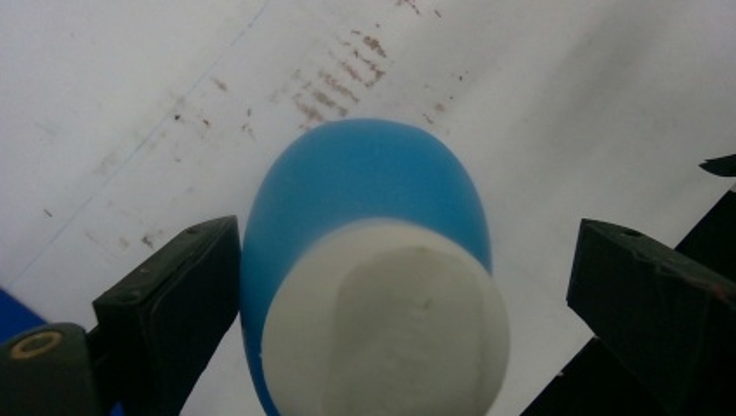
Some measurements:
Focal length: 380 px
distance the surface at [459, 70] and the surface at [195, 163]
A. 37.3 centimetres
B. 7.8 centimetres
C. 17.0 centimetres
C. 17.0 centimetres
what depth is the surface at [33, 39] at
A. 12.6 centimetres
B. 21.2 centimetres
B. 21.2 centimetres
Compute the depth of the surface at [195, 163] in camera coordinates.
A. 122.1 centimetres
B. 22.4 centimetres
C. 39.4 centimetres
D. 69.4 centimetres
B. 22.4 centimetres
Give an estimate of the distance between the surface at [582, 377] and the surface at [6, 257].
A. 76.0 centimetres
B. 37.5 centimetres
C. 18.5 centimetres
B. 37.5 centimetres
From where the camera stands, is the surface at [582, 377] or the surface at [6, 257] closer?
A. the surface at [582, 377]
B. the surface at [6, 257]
B. the surface at [6, 257]
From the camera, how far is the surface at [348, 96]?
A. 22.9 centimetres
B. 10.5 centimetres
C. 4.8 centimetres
A. 22.9 centimetres
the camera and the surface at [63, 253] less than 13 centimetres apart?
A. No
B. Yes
A. No
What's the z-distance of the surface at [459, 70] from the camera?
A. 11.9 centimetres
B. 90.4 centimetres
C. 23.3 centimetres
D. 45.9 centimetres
C. 23.3 centimetres
